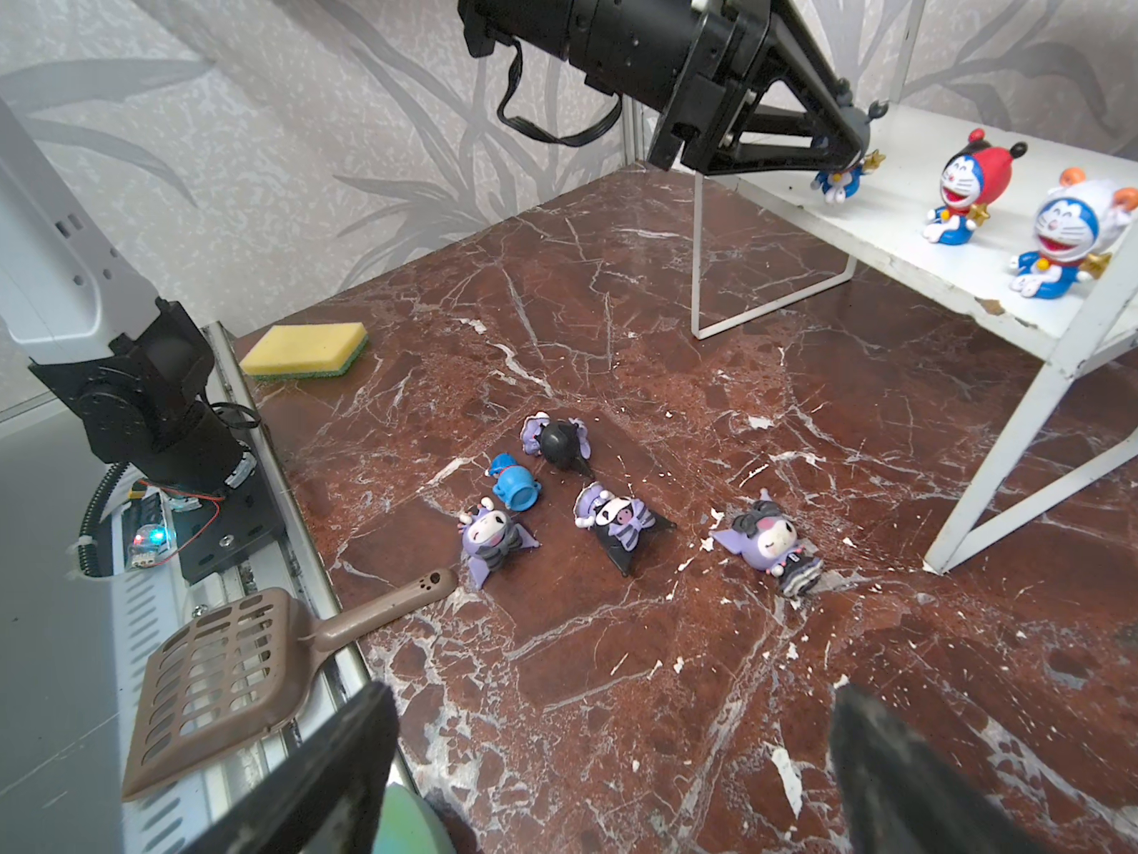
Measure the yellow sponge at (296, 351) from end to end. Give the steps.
True size ≈ 12.7 cm
Endpoints: (248, 353), (362, 349)
Size in pixels = √((362 - 248)² + (353 - 349)²) = 114 px
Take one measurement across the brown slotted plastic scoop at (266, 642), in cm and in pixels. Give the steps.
True size ≈ 8.3 cm
Endpoints: (244, 598), (299, 709)
Size in pixels = √((299 - 244)² + (709 - 598)²) = 124 px
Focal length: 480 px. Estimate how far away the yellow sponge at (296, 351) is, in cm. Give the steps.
Distance = focal length × true size / size in pixels = 480 × 12.7 / 114 = 53.5 cm
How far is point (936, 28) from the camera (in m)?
0.520
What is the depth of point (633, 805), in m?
0.247
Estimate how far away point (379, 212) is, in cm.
70.8
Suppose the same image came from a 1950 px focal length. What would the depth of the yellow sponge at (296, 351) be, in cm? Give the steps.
Distance = focal length × true size / size in pixels = 1950 × 12.7 / 114 = 217.2 cm
